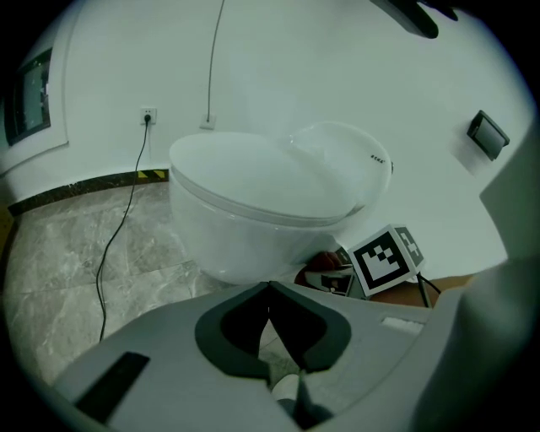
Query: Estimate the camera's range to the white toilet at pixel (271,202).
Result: Around 15.5 centimeters.
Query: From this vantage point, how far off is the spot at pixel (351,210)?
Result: Around 24.9 centimeters.
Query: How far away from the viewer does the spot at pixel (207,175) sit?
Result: Around 14.9 centimeters.
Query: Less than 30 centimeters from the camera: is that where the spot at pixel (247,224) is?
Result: Yes.
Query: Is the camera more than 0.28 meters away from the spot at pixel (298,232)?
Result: No.
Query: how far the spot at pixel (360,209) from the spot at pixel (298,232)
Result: Around 20.5 centimeters.
